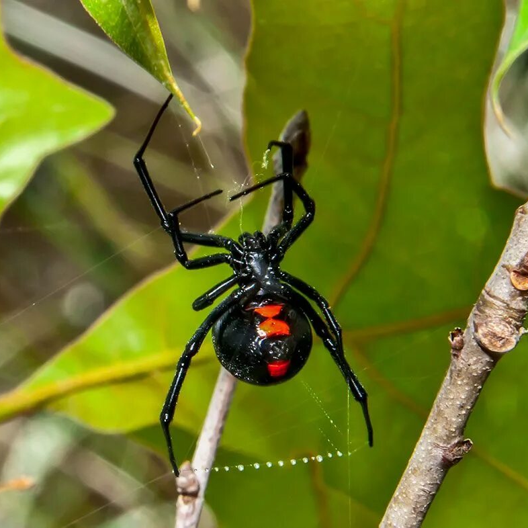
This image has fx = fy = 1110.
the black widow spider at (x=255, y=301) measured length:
3 centimetres.
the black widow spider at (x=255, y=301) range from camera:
9 centimetres.
